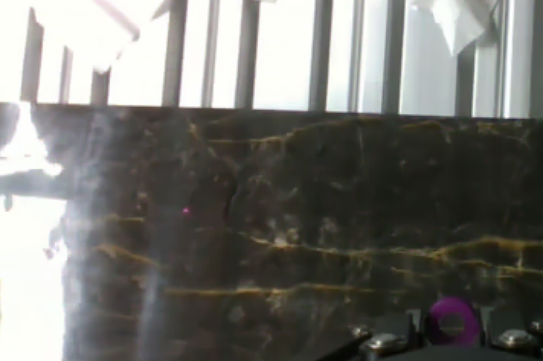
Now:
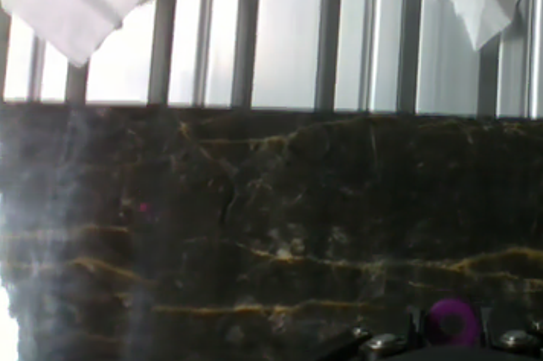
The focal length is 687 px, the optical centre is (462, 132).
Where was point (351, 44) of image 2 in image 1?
[341, 53]
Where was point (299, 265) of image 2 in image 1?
[294, 252]
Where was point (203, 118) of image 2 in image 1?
[210, 119]
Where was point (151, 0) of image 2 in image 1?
[165, 14]
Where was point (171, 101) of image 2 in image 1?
[182, 103]
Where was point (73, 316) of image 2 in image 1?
[96, 296]
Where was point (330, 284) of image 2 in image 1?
[321, 268]
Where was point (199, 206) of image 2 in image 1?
[206, 198]
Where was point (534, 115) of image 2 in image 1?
[507, 115]
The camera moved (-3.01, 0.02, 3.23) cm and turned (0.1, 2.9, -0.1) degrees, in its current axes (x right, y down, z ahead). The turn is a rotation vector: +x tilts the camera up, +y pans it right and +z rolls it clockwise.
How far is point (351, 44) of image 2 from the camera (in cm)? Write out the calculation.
Same point in image 1: (341, 53)
Lens distortion: small
Corrected for the turn = (341, 53) rotated by (-0.1, -2.9, 0.1) degrees = (305, 53)
Shift in x = 305 - 351 = -46 px
Pixels from centre = 305 - 462 = -157 px
Depth = (focal length · move right - pixels from centre · move ahead) / shift = (687 · (-3.01) - (-157) · 3.23) / (-46) = (-2067.87 - (-507.11)) / (-46) = -1560.76 / (-46) = 33.9 cm
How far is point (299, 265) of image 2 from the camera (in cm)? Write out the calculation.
Same point in image 1: (294, 252)
Lens distortion: small
Corrected for the turn = (294, 252) rotated by (-0.1, -2.9, 0.1) degrees = (256, 255)
Shift in x = 256 - 299 = -43 px
Pixels from centre = 256 - 462 = -206 px
Depth = (focal length · move right - pixels from centre · move ahead) / shift = (687 · (-3.01) - (-206) · 3.23) / (-43) = (-2067.87 - (-665.38)) / (-43) = -1402.49 / (-43) = 32.6 cm
